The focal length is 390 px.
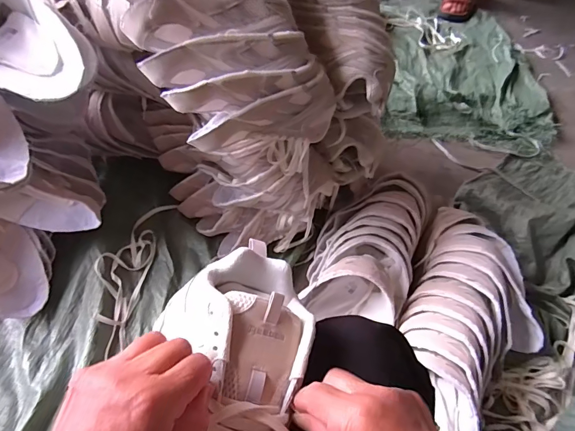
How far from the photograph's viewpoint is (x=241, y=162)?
665 mm

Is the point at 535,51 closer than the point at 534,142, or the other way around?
the point at 534,142

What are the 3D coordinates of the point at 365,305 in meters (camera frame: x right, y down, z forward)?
(0.145, 0.168, 0.731)

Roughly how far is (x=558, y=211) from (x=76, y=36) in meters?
0.958

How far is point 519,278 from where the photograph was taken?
2.432ft

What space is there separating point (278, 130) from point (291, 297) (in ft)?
0.945

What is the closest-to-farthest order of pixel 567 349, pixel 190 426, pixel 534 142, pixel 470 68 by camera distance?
pixel 190 426, pixel 567 349, pixel 534 142, pixel 470 68

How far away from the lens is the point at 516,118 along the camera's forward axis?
43.79 inches

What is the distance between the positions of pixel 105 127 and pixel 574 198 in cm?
112.1

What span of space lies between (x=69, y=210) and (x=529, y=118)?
3.901 feet

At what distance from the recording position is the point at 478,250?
27.97 inches

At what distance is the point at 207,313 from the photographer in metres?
0.301

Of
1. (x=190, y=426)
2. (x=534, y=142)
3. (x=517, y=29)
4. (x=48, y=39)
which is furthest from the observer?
(x=517, y=29)

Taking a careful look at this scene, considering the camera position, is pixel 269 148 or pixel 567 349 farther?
pixel 567 349

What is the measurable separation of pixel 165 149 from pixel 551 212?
2.754ft

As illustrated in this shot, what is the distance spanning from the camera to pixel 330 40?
595 millimetres

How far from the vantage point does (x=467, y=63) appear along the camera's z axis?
4.127ft

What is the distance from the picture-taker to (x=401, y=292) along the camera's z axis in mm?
718

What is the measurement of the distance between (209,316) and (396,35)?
1.276 metres

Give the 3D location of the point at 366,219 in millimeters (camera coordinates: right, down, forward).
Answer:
(147, 8, 729)

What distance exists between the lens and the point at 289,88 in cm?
52.9

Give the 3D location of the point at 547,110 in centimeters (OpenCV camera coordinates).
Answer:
(75.6, -30.7, 113.8)

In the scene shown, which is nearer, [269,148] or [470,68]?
[269,148]
